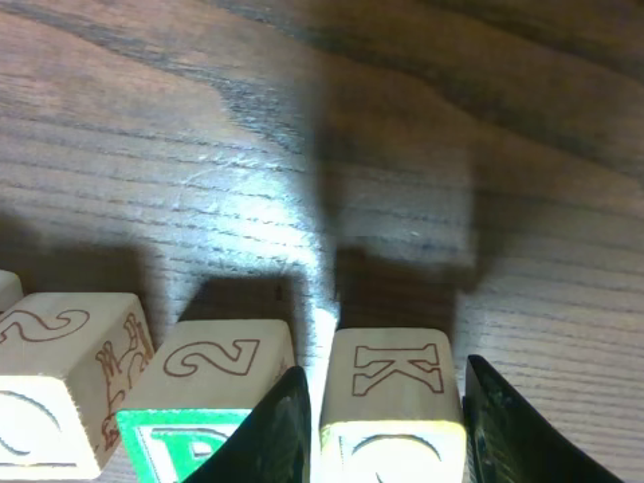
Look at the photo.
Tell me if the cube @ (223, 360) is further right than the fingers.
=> no
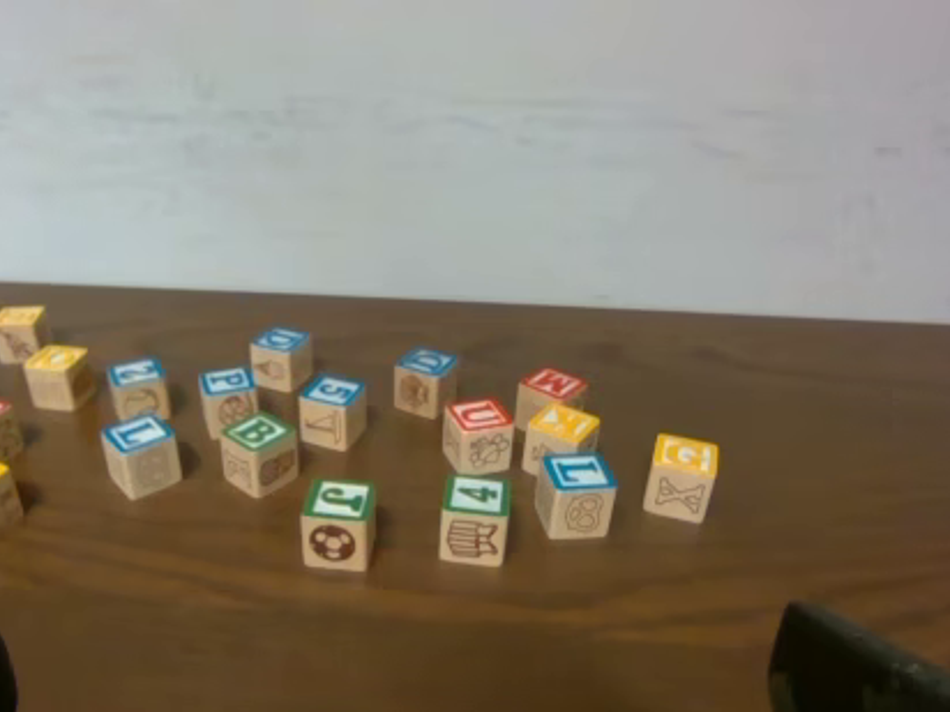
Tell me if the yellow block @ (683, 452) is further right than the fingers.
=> yes
